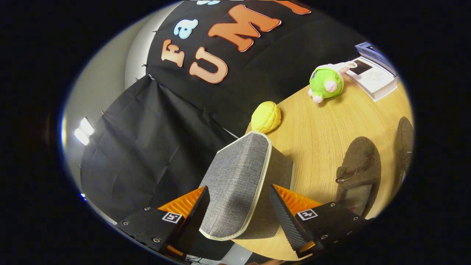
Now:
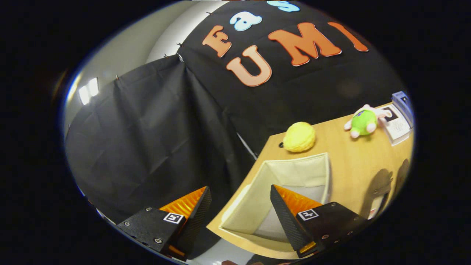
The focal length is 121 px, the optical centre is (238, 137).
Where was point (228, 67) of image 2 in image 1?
[191, 72]
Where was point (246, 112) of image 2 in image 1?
[222, 107]
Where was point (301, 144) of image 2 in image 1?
[265, 124]
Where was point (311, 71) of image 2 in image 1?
[261, 50]
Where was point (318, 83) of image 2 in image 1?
[271, 60]
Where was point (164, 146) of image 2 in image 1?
[162, 157]
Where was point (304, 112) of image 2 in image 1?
[272, 90]
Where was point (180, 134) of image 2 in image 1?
[171, 144]
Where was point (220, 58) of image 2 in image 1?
[181, 67]
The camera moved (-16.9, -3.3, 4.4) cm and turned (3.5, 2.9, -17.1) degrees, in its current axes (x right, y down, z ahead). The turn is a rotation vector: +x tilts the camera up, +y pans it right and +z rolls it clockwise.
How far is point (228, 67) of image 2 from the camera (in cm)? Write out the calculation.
In image 1: (191, 72)
Lens distortion: too large to triangulate
Depth: about 78.0 cm
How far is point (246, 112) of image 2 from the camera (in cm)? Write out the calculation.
In image 1: (222, 107)
Lens distortion: too large to triangulate
Depth: about 96.0 cm
